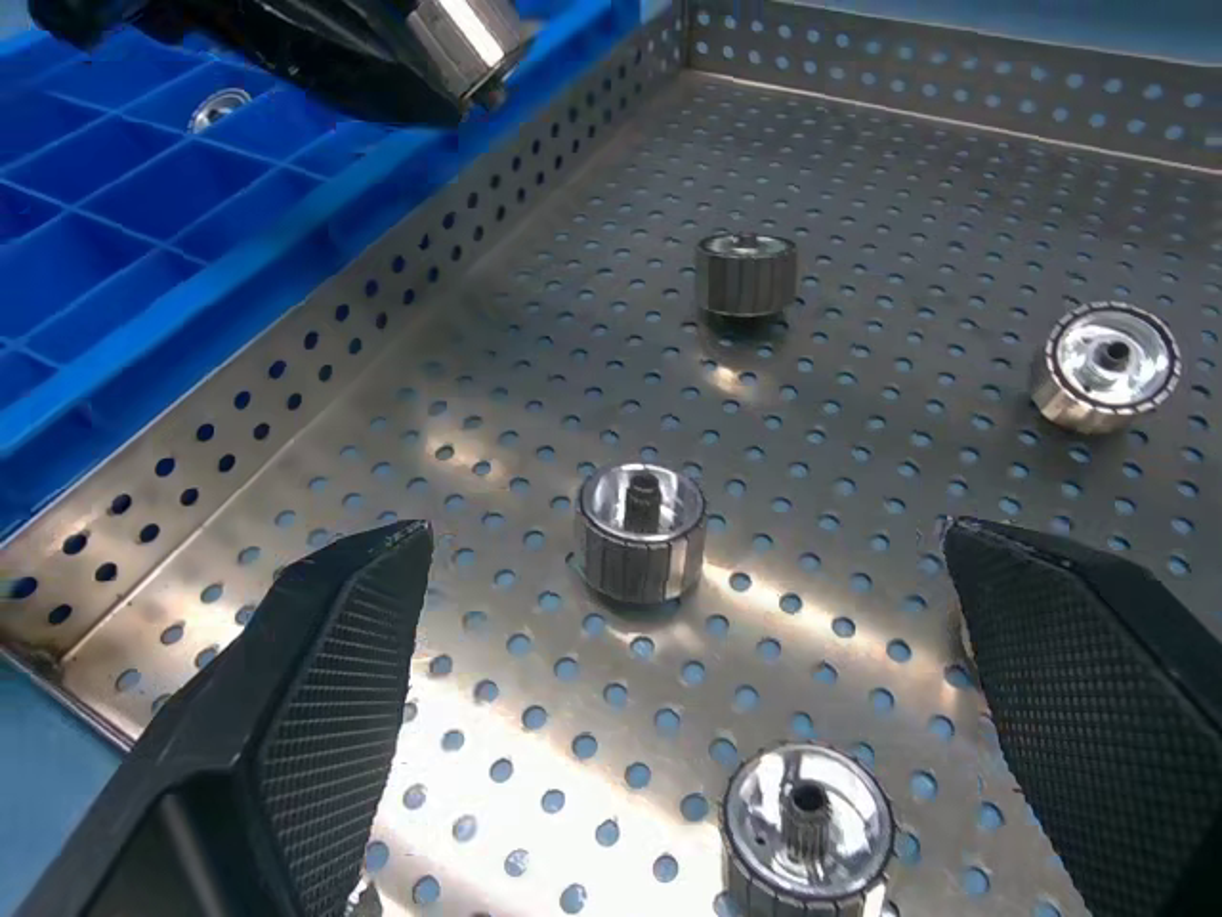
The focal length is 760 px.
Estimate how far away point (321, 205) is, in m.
0.268
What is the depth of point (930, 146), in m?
0.395
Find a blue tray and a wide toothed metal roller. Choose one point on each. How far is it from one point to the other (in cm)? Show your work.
Blue tray: at (163, 306), depth ≈ 23.2 cm
Wide toothed metal roller: at (745, 268), depth ≈ 28.8 cm
Offset across the image ≈ 19.1 cm
Depth offset = 28.8 - 23.2 = 5.6 cm
Straight-line distance = √(offset across the image² + depth offset²) = √(19.1² + 5.6²) = 19.9 cm
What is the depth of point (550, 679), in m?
0.222
